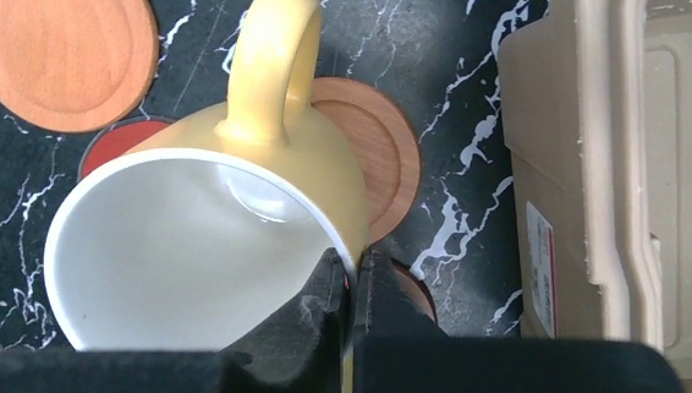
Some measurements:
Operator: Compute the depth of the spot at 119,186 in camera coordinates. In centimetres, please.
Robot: around 14.3 centimetres
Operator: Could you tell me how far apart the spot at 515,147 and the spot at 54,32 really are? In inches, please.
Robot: around 8.8 inches
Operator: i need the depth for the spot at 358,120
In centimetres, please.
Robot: around 26.3 centimetres
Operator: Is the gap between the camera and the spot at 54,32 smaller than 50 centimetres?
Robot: yes
